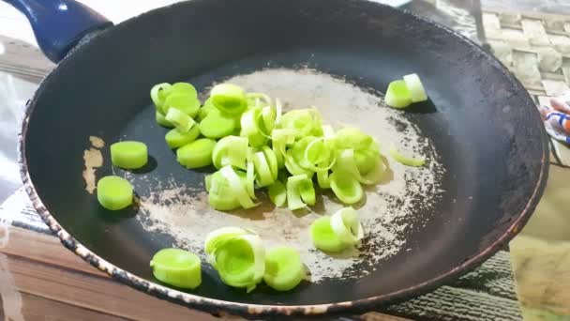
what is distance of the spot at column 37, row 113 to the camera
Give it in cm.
It's roughly 44.9 centimetres from the lens.
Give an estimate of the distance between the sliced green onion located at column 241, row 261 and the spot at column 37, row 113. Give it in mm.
~133 millimetres
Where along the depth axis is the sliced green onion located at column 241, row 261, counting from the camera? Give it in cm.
About 41.1 centimetres from the camera.
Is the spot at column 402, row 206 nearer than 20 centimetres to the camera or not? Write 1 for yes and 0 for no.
0
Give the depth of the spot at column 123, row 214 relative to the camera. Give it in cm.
Looks like 44.9 centimetres.
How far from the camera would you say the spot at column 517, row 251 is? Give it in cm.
It's roughly 45.0 centimetres from the lens.
